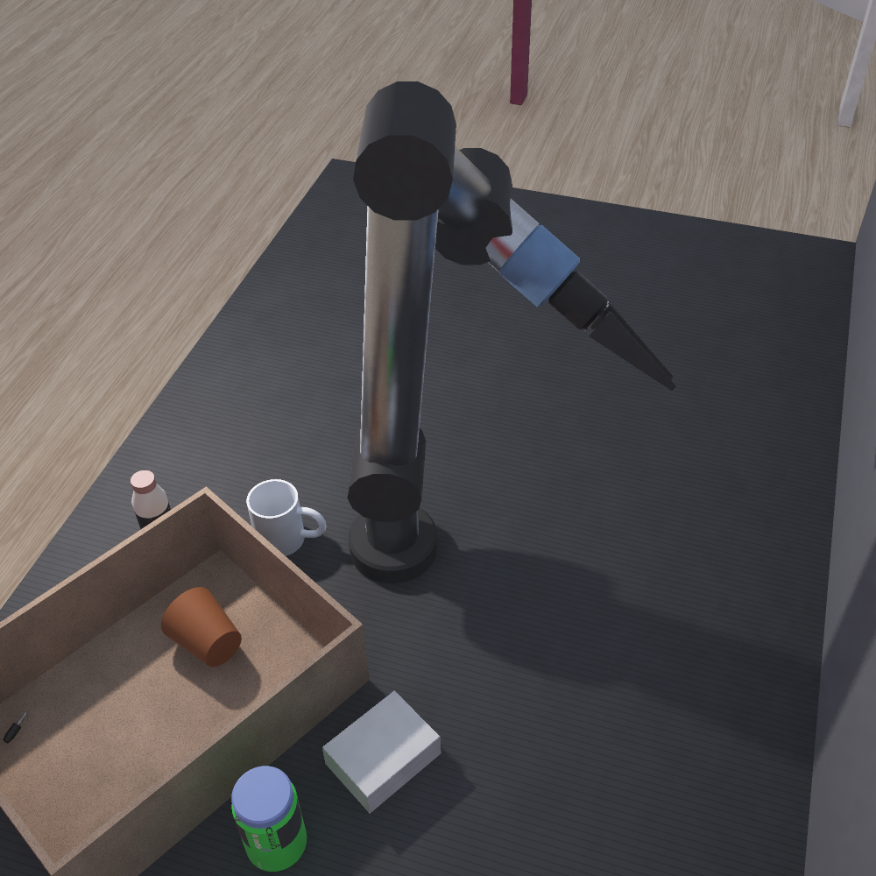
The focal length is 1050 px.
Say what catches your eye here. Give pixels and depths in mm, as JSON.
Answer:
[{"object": "cup", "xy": [201, 626], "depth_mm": 1257}, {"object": "jar", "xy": [269, 818], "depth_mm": 1038}]

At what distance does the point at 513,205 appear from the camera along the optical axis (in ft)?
3.78

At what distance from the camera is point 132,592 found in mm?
1336

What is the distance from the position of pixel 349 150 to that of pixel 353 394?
1.90 m

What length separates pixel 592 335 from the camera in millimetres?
1140

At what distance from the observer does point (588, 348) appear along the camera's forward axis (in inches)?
67.02

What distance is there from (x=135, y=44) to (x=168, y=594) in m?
3.10

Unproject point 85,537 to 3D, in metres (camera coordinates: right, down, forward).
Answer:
(-0.486, 0.137, 1.446)

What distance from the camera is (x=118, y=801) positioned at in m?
1.18

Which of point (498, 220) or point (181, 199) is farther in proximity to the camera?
point (181, 199)

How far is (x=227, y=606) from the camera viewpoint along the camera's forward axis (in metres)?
1.36

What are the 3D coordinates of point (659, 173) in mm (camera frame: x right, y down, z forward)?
(675, -806, 3201)

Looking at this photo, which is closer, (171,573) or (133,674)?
(133,674)

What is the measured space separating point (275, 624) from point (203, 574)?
132mm

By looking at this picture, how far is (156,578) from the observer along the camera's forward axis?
135.6cm

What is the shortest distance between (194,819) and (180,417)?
25.82 inches

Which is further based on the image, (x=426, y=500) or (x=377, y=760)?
(x=426, y=500)

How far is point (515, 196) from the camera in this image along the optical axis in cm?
201.3
